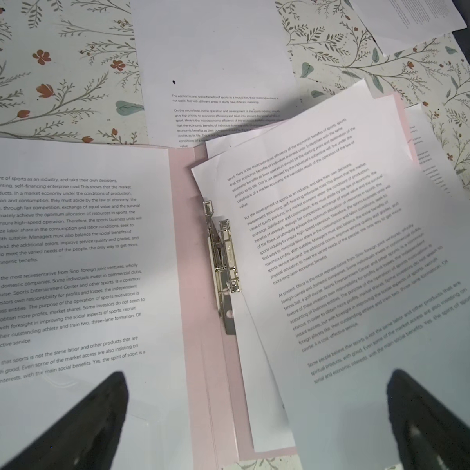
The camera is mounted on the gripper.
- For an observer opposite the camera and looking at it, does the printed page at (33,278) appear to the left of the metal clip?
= no
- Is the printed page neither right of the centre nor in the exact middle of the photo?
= yes
